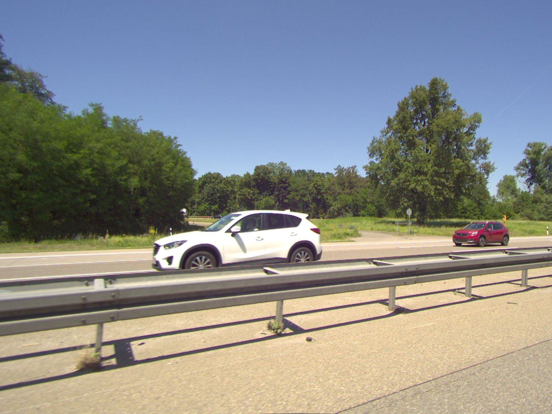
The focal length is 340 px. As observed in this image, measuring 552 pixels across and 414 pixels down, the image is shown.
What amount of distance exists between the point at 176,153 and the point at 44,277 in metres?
47.1

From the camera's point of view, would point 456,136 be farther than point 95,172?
Yes

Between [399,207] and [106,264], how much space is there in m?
46.2

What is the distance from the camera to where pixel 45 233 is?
111 feet

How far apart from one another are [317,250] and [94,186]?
34567 millimetres

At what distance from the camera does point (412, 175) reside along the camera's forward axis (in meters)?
48.4

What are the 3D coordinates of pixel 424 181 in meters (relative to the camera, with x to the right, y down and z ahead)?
(21.30, -3.47, 47.17)

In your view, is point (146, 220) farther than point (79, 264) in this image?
Yes

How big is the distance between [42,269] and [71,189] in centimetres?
2872

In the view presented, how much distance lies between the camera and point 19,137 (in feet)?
105

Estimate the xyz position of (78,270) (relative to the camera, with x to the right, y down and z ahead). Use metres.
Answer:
(-5.32, 1.67, 9.62)

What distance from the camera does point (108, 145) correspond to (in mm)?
40021

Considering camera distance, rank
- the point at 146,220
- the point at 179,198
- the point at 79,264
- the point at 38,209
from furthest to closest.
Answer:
the point at 179,198
the point at 146,220
the point at 38,209
the point at 79,264

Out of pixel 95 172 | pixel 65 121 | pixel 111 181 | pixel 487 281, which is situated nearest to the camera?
pixel 487 281

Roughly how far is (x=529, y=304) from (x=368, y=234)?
16.7 feet

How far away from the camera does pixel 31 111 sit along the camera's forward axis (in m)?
30.5

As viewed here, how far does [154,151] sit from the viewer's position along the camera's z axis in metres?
45.2

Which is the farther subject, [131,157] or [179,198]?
[179,198]

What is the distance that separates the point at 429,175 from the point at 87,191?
1684 inches

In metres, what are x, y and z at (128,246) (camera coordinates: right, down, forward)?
(-8.11, 2.10, 19.43)

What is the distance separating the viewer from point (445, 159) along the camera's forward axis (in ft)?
157

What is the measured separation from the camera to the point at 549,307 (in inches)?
204

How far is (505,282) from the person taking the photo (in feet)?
23.7
